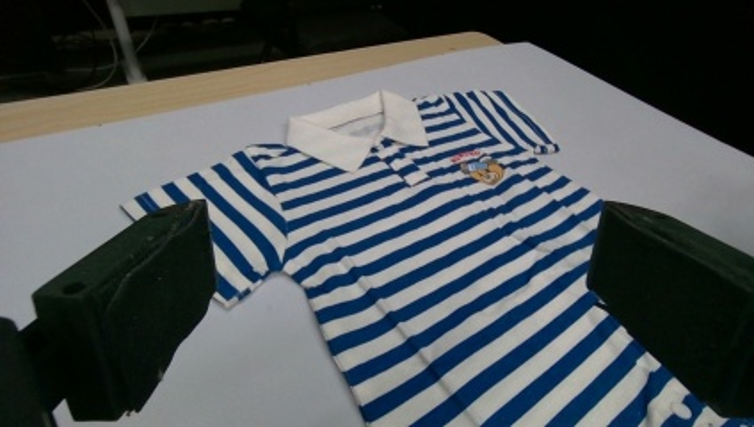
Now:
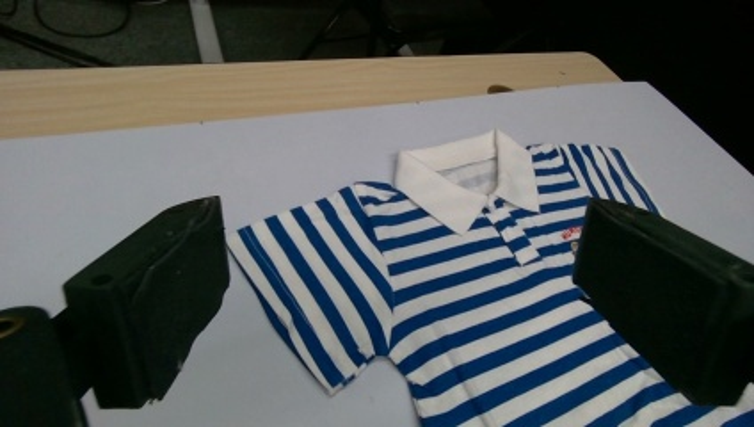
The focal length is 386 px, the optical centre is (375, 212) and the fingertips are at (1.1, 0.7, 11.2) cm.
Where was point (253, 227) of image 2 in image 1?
[149, 193]
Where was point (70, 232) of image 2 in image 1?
out of view
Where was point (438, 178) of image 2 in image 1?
[327, 132]
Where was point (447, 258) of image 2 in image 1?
[339, 191]
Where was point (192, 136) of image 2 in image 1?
[91, 136]
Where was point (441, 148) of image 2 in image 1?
[330, 110]
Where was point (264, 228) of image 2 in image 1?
[160, 192]
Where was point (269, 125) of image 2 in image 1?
[165, 118]
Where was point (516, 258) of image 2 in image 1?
[406, 181]
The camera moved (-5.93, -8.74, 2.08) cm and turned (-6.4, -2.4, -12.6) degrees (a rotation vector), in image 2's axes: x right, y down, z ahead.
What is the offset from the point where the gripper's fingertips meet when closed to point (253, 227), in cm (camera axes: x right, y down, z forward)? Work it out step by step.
Same point in image 1: (149, 193)
Lens distortion: small
Without the rotation = (149, 193) rotated by (6.4, 2.4, 12.6) degrees = (180, 103)
Parallax in y = 103 - 227 = -124 px
Pixels from centre = 103 - 212 = -109 px
Depth = (focal length * move down - pixels from centre * move ahead) / parallax = (386 * (-8.74) - (-109) * 2.08) / (-124) = (-3373.64 - (-226.72)) / (-124) = -3146.92 / (-124) = 25.4 cm
Right of the camera = (x - centre x) * depth / focal length = (253 - 375) * 25.4 / 386 = -8.0 cm
Down from the camera = (y - centre y) * depth / focal length = (227 - 212) * 25.4 / 386 = 1.0 cm
From the fingertips = (right, down, depth) - fingertips = (-8.0, 1.0, 25.4) - (1.1, 0.7, 11.2) = (-9.1, 0.3, 14.2) cm
Between the fingers? no
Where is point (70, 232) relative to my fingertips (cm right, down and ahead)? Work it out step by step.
Same point in image 1: out of view, so can't triangulate
Depth by eye: about 22.2 cm
Right of the camera: about -17.7 cm
Down from the camera: about 1.1 cm
From the fingertips = (right, down, depth) - fingertips = (-17.7, 1.1, 22.2) - (1.1, 0.7, 11.2) = (-18.8, 0.4, 11.0) cm
Between the fingers? no
